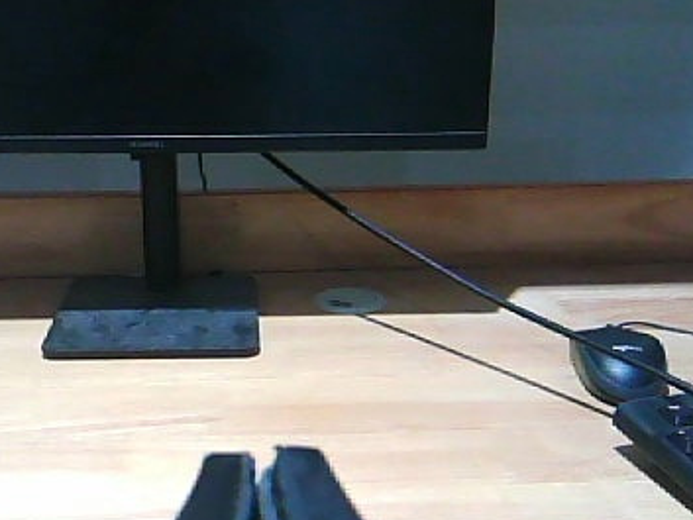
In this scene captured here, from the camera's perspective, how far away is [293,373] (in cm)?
72.3

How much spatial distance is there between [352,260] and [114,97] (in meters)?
0.311

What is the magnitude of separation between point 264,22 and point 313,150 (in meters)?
0.104

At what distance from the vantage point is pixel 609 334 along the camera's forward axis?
73.7cm

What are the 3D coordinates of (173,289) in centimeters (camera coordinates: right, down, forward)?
(-16.2, 2.8, 90.6)

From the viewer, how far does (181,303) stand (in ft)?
2.876

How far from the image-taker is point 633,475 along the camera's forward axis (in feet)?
2.008

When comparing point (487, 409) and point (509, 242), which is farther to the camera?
point (509, 242)

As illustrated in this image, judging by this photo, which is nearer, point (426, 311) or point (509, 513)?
point (509, 513)

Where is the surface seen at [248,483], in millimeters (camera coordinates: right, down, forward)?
(-11, 25, 106)

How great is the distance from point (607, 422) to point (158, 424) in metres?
0.308

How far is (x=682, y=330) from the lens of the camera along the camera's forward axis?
0.841m

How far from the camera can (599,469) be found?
2.021ft

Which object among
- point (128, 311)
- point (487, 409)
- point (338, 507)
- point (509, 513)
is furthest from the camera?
point (128, 311)

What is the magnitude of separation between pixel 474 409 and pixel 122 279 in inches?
16.30

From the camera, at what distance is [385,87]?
0.757 m

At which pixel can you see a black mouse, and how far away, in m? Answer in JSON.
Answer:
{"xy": [619, 364], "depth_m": 0.703}

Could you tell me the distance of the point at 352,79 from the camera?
75.2 cm
